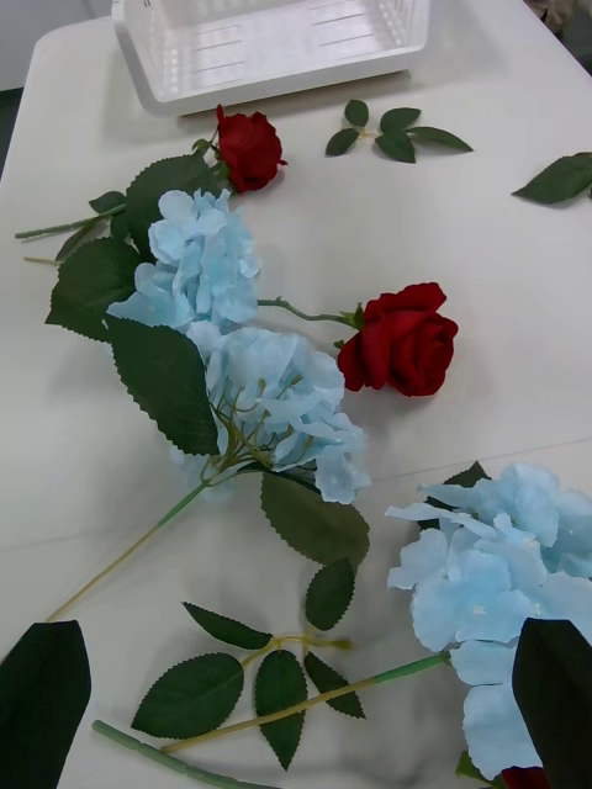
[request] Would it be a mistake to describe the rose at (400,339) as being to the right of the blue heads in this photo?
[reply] no
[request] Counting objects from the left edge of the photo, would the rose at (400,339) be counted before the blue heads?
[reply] no
